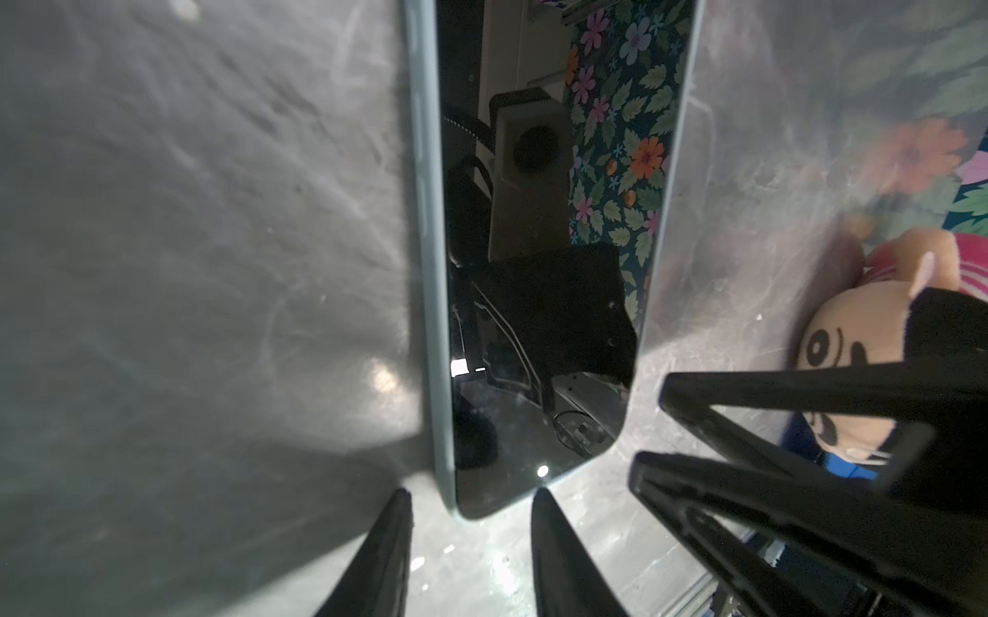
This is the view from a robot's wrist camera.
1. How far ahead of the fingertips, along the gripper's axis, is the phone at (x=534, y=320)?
Roughly 20mm ahead of the tips.
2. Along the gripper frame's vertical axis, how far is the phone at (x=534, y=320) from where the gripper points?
Shift 44mm up.
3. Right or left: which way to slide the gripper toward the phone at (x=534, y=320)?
Confirmed: right.
